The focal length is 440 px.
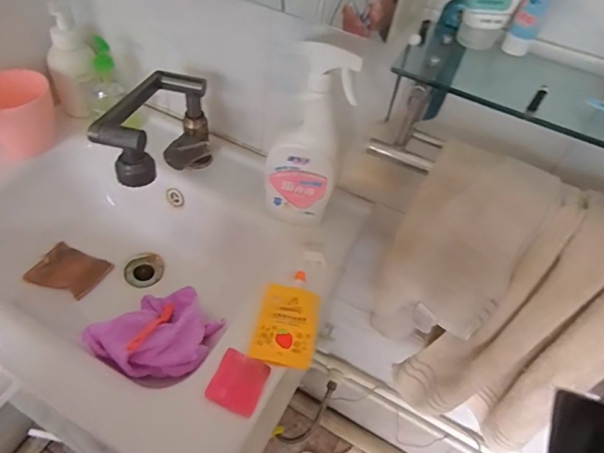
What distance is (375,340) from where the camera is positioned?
104.2cm

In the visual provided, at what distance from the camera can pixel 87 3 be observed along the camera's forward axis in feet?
2.33

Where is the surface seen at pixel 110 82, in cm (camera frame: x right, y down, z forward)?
(-33.1, -24.9, 74.3)

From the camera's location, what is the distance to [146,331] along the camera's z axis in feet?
1.79

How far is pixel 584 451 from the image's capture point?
296 mm

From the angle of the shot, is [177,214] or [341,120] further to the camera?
[177,214]

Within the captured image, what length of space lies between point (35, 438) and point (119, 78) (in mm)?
962

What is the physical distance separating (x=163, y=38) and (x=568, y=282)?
0.67 m

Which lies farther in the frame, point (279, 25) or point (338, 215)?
point (338, 215)

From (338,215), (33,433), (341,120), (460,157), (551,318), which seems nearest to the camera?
(460,157)

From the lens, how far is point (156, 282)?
73.9cm

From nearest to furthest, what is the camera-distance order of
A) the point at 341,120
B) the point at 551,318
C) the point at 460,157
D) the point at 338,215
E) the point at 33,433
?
the point at 460,157 → the point at 551,318 → the point at 341,120 → the point at 338,215 → the point at 33,433

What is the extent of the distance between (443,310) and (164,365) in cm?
36.1

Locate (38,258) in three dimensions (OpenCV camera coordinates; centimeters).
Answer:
(-43.2, 5.2, 70.0)

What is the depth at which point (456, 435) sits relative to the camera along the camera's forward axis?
3.333 ft

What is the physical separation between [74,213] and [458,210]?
0.61 m

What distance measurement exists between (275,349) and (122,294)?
309 millimetres

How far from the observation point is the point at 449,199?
0.48m

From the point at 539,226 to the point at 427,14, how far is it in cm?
25.8

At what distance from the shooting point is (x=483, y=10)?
0.44m

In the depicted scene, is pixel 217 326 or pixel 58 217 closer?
pixel 217 326

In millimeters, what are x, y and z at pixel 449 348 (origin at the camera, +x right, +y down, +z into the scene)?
(217, 181, 672)

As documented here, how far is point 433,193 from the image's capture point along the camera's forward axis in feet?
1.59
